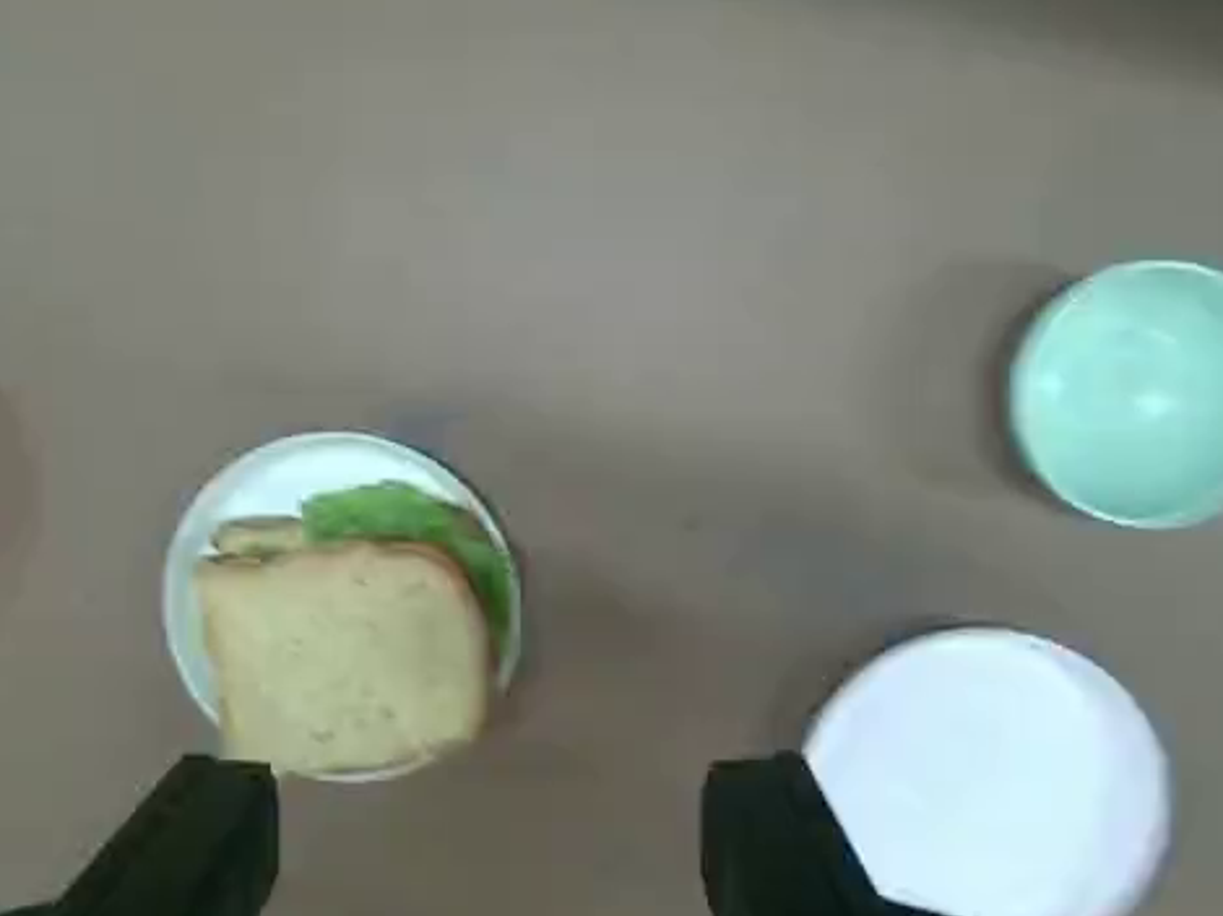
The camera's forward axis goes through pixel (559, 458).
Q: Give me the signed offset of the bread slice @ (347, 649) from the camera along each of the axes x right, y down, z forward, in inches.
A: (-4.0, 3.6, 18.9)
